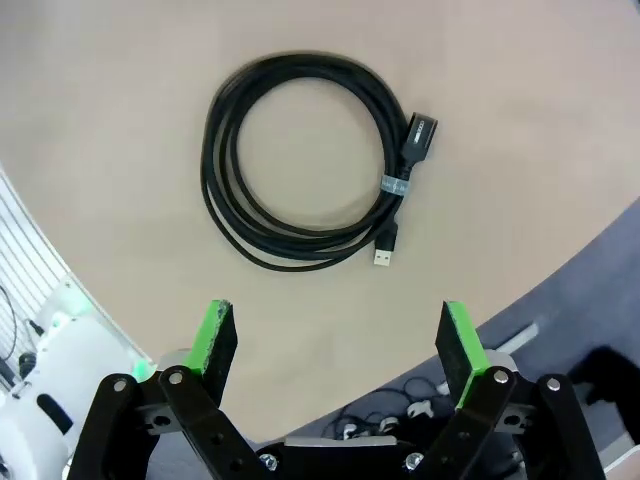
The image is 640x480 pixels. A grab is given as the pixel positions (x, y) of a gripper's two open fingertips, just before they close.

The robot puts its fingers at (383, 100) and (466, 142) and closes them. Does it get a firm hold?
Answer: No

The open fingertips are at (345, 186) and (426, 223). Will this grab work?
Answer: Yes

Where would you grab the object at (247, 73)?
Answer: [[306, 288], [309, 200]]

